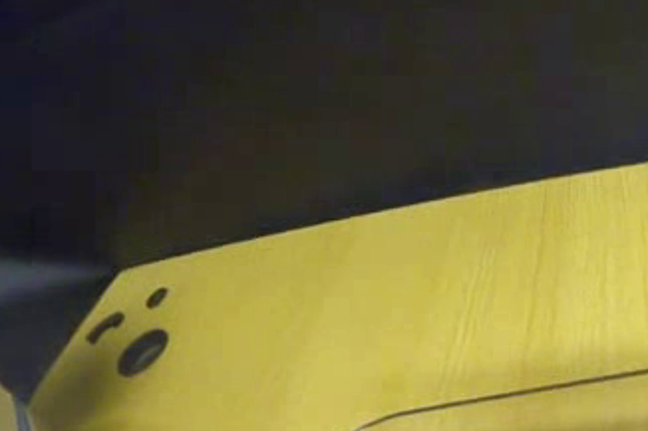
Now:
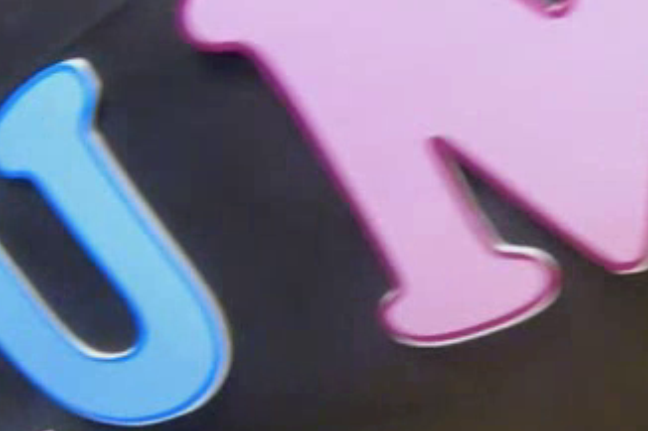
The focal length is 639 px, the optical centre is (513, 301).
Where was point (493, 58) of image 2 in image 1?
out of view
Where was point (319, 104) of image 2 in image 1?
out of view
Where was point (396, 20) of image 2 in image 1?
out of view
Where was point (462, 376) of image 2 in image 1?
out of view
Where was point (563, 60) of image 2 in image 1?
out of view
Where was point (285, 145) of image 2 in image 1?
out of view
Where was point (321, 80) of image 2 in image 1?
out of view
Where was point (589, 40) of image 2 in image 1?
out of view
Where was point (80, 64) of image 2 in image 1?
out of view
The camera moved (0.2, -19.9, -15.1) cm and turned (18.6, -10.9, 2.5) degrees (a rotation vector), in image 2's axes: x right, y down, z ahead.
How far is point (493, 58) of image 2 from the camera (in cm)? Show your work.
In image 1: out of view, so can't triangulate
Depth by eye ~ 29.2 cm
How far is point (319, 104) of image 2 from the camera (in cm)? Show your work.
In image 1: out of view, so can't triangulate
Depth by eye ~ 31.1 cm
